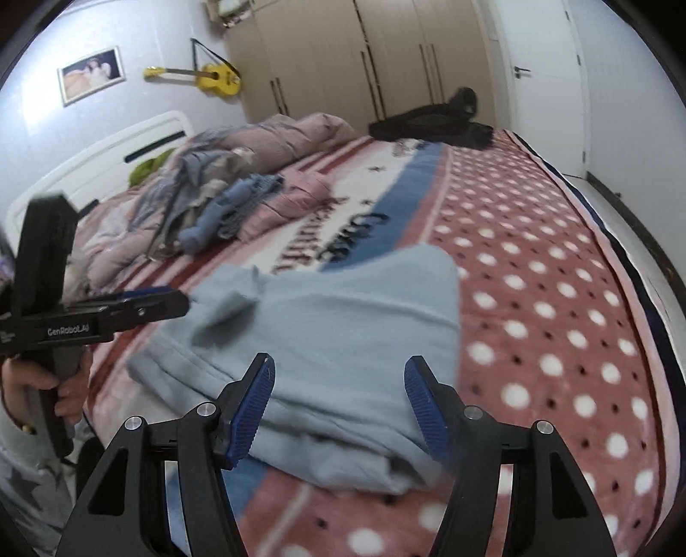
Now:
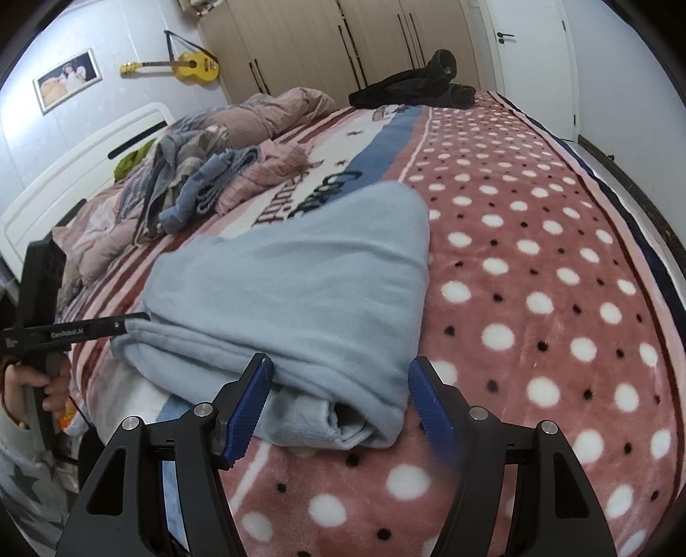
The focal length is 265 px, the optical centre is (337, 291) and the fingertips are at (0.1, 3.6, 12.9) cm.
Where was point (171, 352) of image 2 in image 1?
[196, 389]
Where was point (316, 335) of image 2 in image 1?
[364, 394]
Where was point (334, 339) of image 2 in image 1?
[382, 398]
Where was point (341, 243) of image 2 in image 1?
[385, 305]
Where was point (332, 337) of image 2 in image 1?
[380, 396]
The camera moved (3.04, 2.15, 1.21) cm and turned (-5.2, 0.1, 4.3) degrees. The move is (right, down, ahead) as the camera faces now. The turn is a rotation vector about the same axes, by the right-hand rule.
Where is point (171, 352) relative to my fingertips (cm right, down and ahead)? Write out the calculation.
Same point in image 1: (196, 389)
Lens distortion: too large to triangulate
Estimated depth ≈ 17.5 cm
Right of the camera ≈ -13.1 cm
Down from the camera ≈ 4.8 cm
From the fingertips = (right, down, depth) - fingertips = (-13.1, 4.8, 17.5) - (0.1, 3.6, 12.9) = (-13.2, 1.2, 4.6) cm
Between the fingers? no
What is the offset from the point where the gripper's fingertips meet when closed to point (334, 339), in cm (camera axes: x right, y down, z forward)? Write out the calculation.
Same point in image 1: (382, 398)
Lens distortion: too large to triangulate
Estimated depth ≈ 11.8 cm
Right of the camera = (x - centre x) * depth / focal length = (334 - 337) * 11.8 / 265 = -0.1 cm
Down from the camera = (y - centre y) * depth / focal length = (339 - 291) * 11.8 / 265 = 2.1 cm
From the fingertips = (right, down, depth) - fingertips = (-0.1, 2.1, 11.8) - (0.1, 3.6, 12.9) = (-0.2, -1.5, -1.1) cm
Between the fingers? maybe
